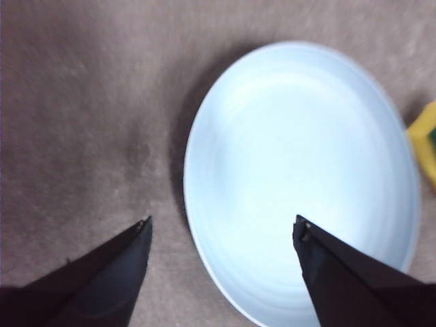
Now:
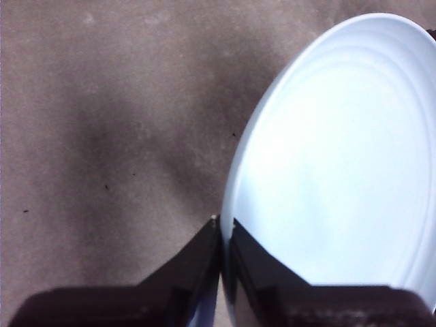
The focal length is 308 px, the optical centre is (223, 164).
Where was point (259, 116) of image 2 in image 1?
moved
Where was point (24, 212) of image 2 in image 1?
out of view
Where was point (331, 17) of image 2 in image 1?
[412, 41]
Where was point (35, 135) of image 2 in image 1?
out of view
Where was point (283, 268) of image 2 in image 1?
on the gripper
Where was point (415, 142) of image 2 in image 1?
out of view
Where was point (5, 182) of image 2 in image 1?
out of view
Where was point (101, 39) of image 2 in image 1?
out of view
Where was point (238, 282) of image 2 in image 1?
on the gripper
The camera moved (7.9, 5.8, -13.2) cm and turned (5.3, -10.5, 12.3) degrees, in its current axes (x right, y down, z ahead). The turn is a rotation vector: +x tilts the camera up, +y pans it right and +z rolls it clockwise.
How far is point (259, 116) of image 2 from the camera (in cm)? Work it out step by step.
In image 1: it moved, so can't triangulate
Depth ≈ 11.9 cm
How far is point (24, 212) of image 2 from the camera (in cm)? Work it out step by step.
In image 1: out of view, so can't triangulate
Depth ≈ 29.2 cm
